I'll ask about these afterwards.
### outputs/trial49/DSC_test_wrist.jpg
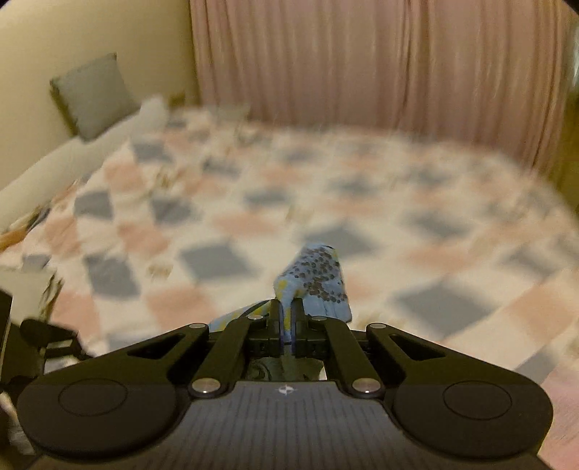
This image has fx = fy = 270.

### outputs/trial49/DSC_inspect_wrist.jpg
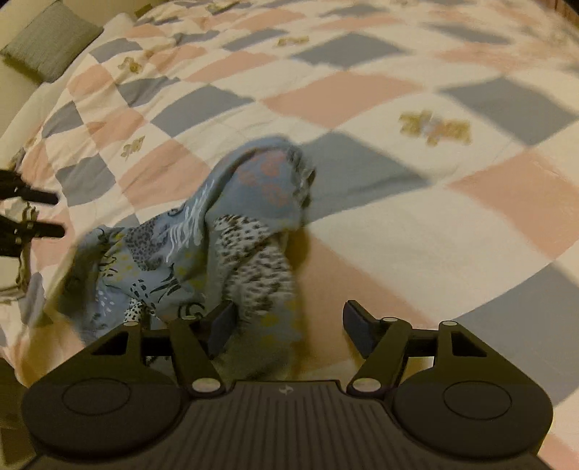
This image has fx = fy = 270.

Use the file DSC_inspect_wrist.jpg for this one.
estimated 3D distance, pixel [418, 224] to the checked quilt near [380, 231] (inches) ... 1.4
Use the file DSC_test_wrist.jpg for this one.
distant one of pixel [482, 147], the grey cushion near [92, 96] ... pixel [482, 147]
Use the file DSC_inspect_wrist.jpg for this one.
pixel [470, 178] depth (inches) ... 8.4
